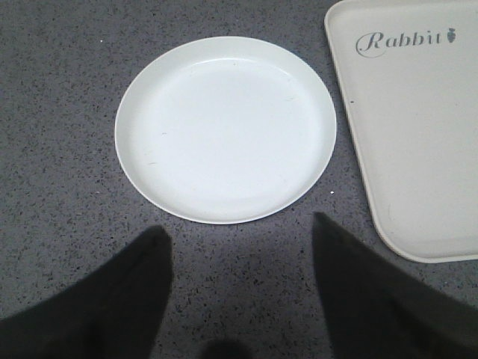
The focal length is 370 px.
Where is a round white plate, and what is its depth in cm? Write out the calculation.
Location: (225, 126)
Opposite edges: (114, 130), (336, 130)
Span in pixels = 336 - 114 = 222 px
True span ≈ 18.5 cm
Depth = focal length * true span / span in pixels = 370 * 18.5 / 222 = 30.8 cm
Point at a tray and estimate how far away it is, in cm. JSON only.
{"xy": [418, 134], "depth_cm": 31.5}
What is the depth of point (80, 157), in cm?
32.0
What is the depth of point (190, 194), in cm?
29.8
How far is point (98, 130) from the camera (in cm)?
33.3
